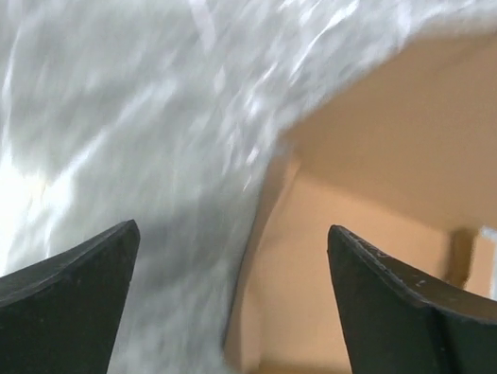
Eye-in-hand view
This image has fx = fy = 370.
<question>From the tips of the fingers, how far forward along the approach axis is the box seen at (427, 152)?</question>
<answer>7.6 centimeters</answer>
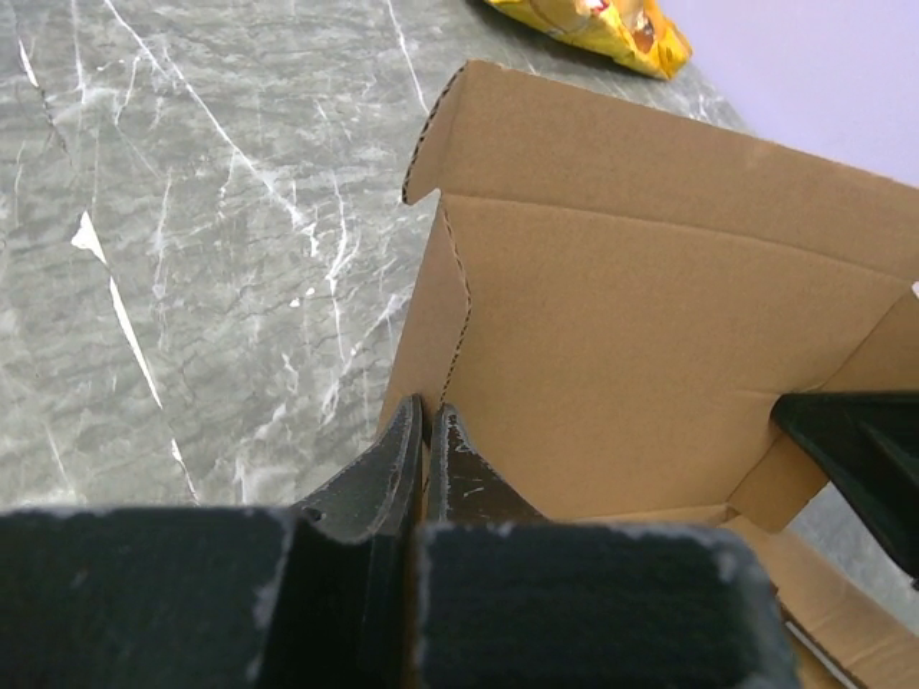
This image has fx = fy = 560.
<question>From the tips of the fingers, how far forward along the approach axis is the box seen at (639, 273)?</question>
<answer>4.9 centimeters</answer>
